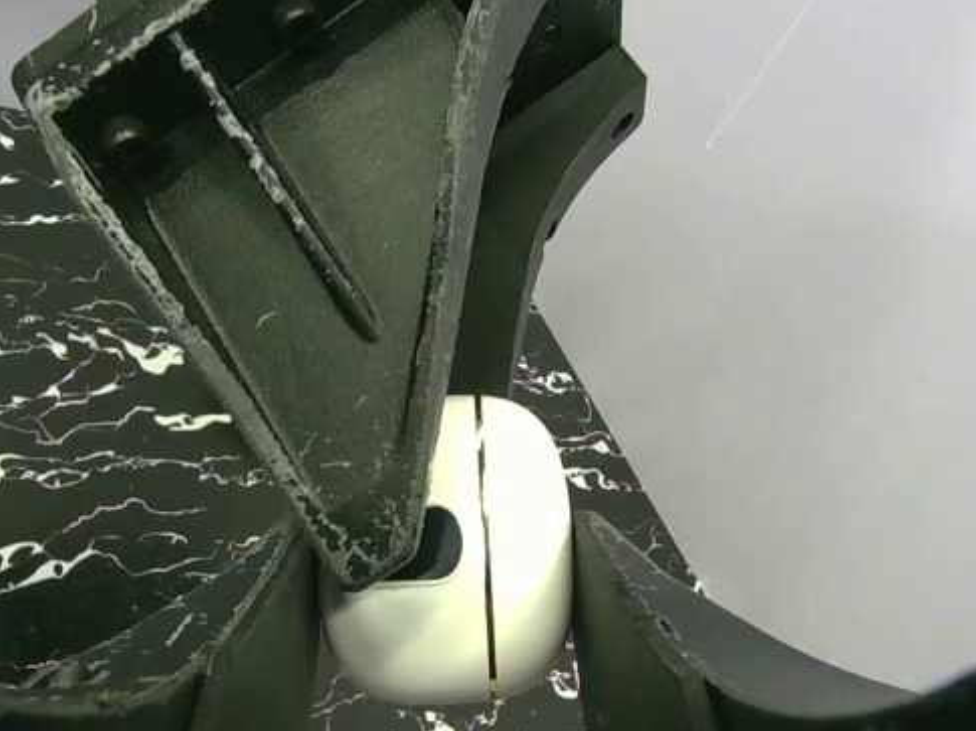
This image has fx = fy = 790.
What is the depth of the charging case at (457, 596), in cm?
13.8
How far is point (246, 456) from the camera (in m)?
0.518
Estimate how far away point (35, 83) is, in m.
0.105
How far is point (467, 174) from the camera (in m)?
0.111
